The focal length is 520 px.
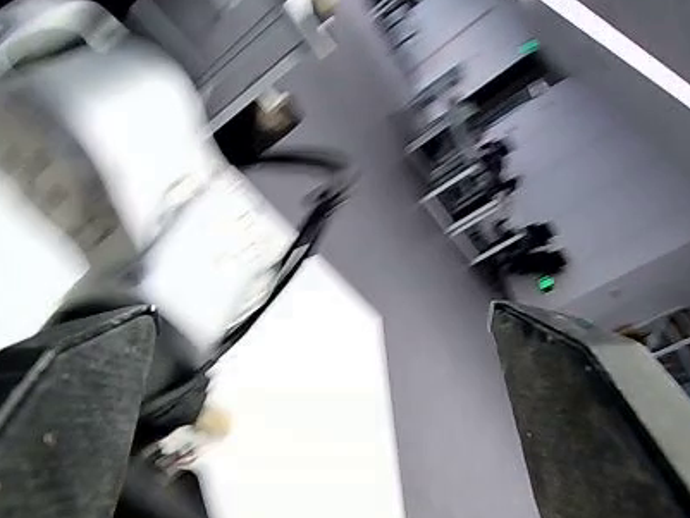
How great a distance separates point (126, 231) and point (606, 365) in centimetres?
14.1

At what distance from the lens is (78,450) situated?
69 millimetres

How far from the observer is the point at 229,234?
7.51 inches

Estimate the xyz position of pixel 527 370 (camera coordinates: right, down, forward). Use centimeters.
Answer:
(3.0, 1.8, 8.7)

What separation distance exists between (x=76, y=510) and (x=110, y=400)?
0.017 metres

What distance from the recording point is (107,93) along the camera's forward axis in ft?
0.534

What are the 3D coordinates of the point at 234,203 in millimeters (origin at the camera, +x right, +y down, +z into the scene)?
(-43, -21, 200)

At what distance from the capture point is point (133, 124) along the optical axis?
6.57 inches

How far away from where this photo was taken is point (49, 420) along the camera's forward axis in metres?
0.062

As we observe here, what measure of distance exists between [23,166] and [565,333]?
0.529ft

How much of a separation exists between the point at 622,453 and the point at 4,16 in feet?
0.625

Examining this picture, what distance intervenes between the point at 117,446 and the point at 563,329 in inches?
2.84

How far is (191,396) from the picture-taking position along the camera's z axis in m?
0.177

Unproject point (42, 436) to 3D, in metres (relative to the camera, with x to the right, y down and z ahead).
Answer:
(-0.037, 0.022, 0.060)

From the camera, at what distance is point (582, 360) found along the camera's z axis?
70mm

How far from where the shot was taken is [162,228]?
17.1cm

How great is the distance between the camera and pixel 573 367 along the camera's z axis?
0.072m

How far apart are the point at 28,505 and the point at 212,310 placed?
0.118 metres
